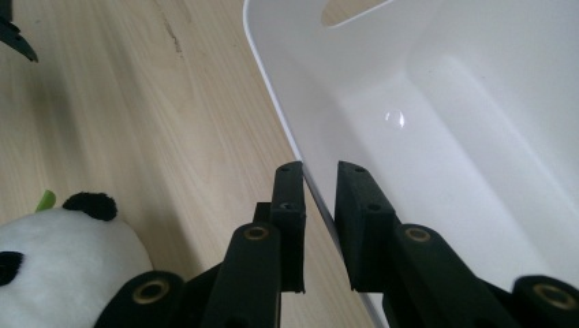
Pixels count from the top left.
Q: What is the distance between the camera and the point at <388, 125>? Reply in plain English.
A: The distance between the lens and the point at <388, 125> is 25.5 cm.
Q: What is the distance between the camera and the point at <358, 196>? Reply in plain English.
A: The distance between the lens and the point at <358, 196> is 8.1 cm.
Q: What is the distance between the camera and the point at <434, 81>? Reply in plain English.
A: The distance between the lens and the point at <434, 81> is 25.0 cm.
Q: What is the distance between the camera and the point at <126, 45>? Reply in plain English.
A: The distance between the lens and the point at <126, 45> is 32.6 cm.
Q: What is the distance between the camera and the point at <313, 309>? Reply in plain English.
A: The distance between the lens and the point at <313, 309> is 23.0 cm.
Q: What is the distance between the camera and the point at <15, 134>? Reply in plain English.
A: The distance between the lens and the point at <15, 134> is 31.6 cm.
